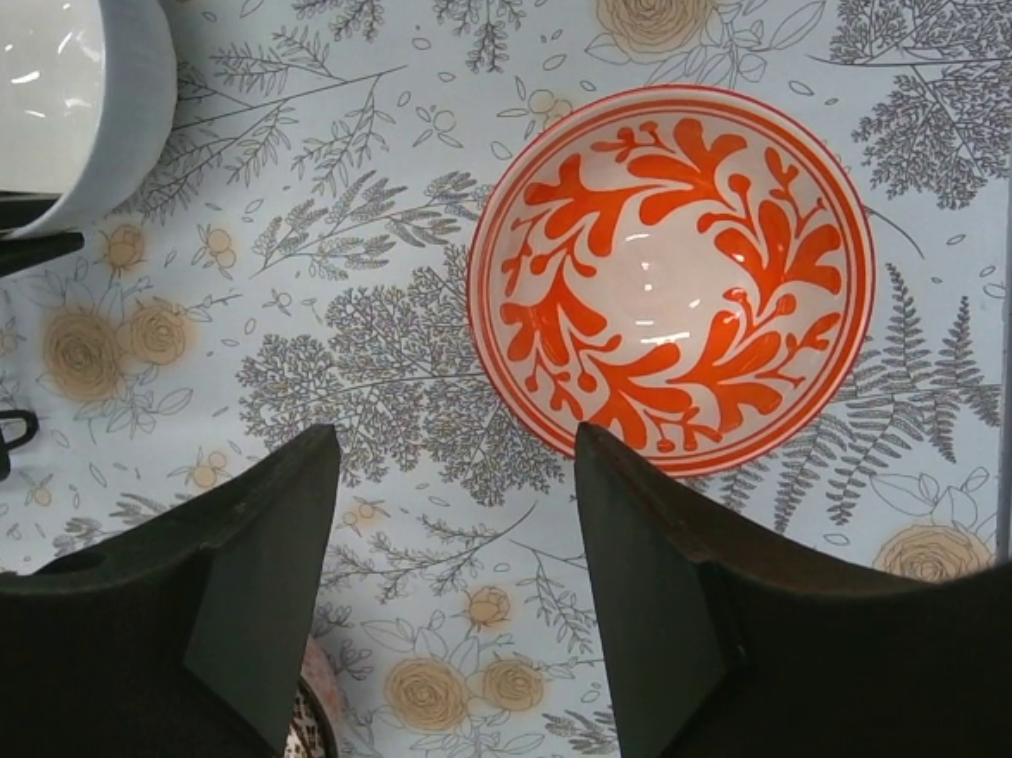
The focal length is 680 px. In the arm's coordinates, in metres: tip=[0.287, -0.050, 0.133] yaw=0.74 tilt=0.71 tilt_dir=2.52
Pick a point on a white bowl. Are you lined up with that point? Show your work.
White bowl: at (43, 64)
Going straight down, the gripper lands at: (494, 377)
Gap right in the picture ≈ -0.188 m
Gap up in the picture ≈ 0.111 m
Picture right, in the arm's axes = (cos(yaw), sin(yaw)) = (cos(0.74), sin(0.74)) = (0.738, 0.674)
Picture up, in the arm's axes = (-sin(yaw), cos(yaw)) = (-0.674, 0.738)
Move = gap right × picture right + gap up × picture up = -0.188 × (0.738, 0.674) + 0.111 × (-0.674, 0.738) = (-0.214, -0.045) m
New position = tip + move = (0.287, -0.050) + (-0.214, -0.045) = (0.073, -0.095) m
Distance to move = √((-0.214)² + (-0.045)²) = 0.219 m
Lined up (within 0.02 m)? 0.219 ≥ 0.02, so no
